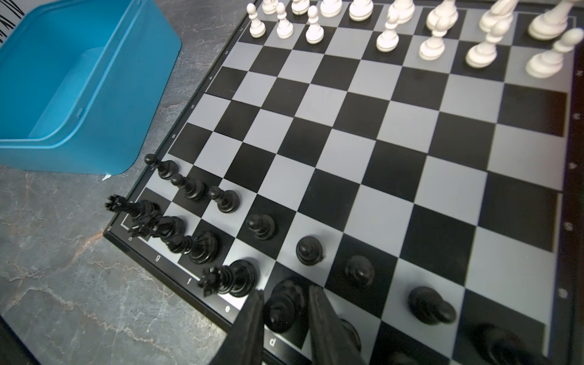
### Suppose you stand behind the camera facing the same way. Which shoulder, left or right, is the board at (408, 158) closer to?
right

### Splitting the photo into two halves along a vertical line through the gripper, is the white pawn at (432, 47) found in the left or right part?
right

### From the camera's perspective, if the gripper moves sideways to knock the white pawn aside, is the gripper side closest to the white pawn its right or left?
right

